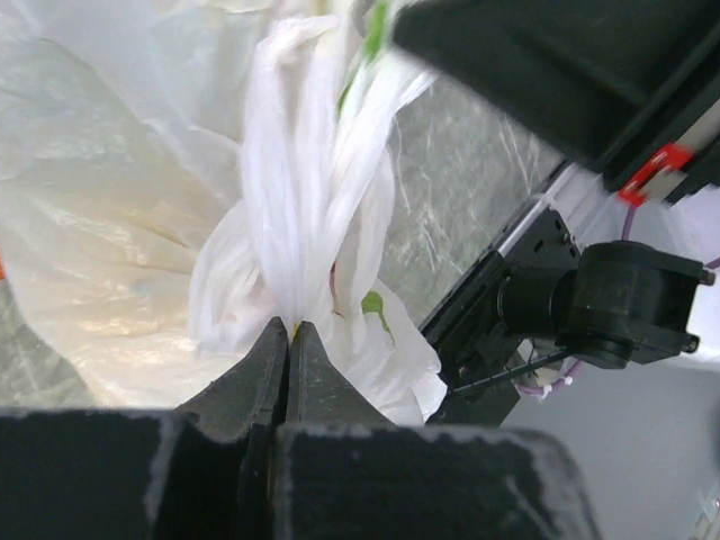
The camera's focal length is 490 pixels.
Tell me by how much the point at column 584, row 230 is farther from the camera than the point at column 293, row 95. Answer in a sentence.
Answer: The camera's distance to the point at column 584, row 230 is greater than its distance to the point at column 293, row 95 by 37.6 centimeters.
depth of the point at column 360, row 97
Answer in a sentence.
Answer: The z-distance from the camera to the point at column 360, row 97 is 16.2 centimeters.
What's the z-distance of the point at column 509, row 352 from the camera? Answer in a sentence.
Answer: The depth of the point at column 509, row 352 is 46.2 centimeters.
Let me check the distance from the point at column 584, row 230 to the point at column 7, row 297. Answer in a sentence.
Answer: In the real scene, the point at column 584, row 230 and the point at column 7, row 297 are separated by 51.5 centimeters, point to point.
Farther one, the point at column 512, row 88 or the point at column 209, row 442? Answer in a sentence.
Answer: Of the point at column 512, row 88 and the point at column 209, row 442, the one sitting further away is the point at column 512, row 88.
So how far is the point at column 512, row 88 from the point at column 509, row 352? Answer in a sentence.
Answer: The segment joining the point at column 512, row 88 and the point at column 509, row 352 has a length of 34.3 centimeters.
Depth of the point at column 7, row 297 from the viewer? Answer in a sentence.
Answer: The distance between the lens and the point at column 7, row 297 is 25.7 centimeters.
